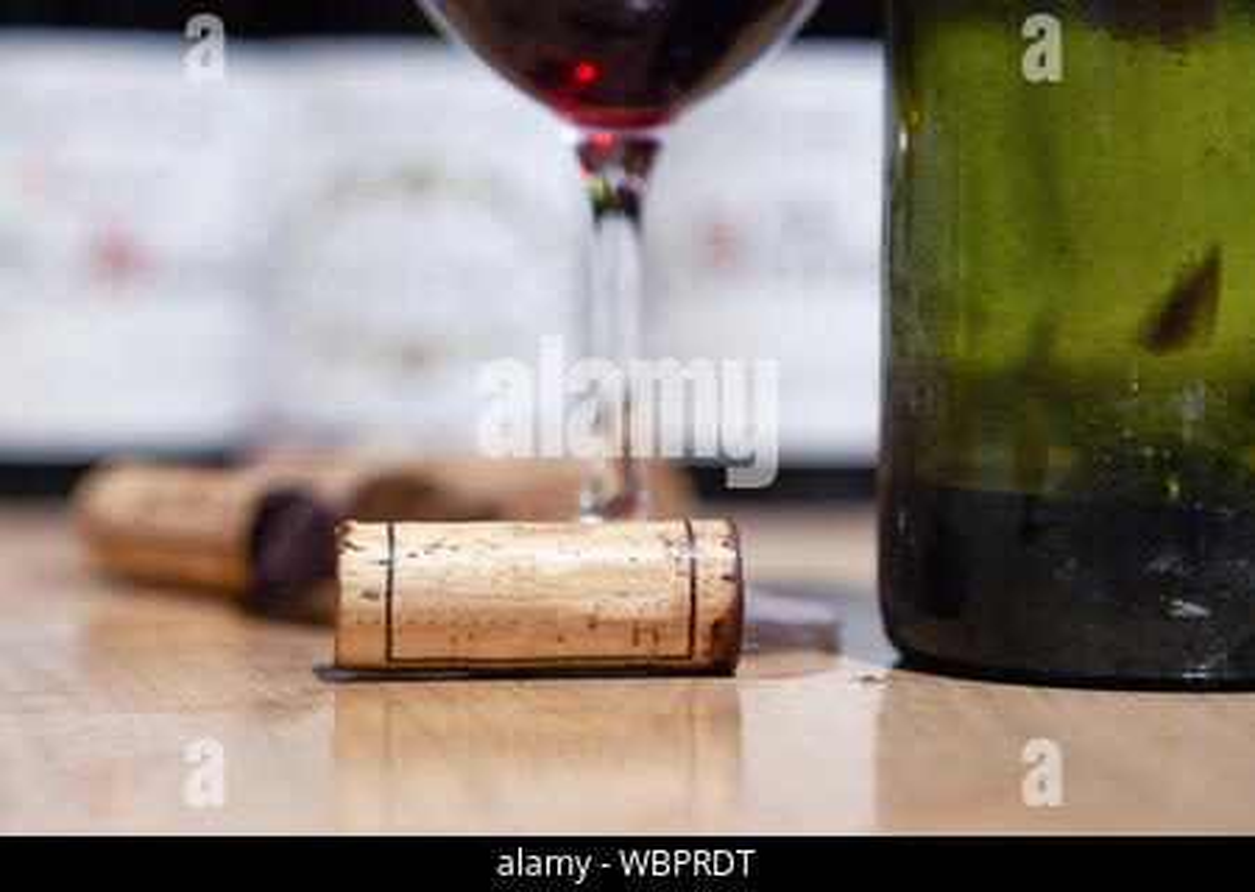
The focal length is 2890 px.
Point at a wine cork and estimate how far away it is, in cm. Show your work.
Position in the image: (539, 597)
Endpoints: (338, 597), (743, 595)
Span in pixels = √((743 - 338)² + (597 - 595)²) = 405 px
Real span ≈ 4.7 cm
Distance = focal length × real span / span in pixels = 2890 × 4.7 / 405 = 33.5 cm
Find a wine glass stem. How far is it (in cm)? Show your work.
Position in the image: (614, 310)
Endpoints: (614, 519), (617, 132)
Span in pixels = √((617 - 614)² + (519 - 132)²) = 387 px
Real span ≈ 5.3 cm
Distance = focal length × real span / span in pixels = 2890 × 5.3 / 387 = 39.6 cm
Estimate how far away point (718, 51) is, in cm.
39.1
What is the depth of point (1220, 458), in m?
0.334
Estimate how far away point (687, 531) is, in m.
0.342
